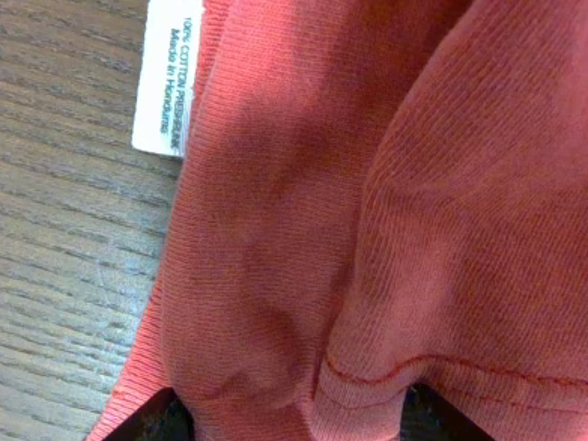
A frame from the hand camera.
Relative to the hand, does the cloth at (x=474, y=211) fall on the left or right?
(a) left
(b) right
(b)
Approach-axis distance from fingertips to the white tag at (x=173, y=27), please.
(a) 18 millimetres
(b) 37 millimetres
(a)
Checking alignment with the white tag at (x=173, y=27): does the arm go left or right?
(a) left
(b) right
(a)
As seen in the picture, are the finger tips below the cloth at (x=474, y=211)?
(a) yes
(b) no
(a)
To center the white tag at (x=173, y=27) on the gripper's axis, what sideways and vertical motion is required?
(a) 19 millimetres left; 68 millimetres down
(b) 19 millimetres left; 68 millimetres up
(b)
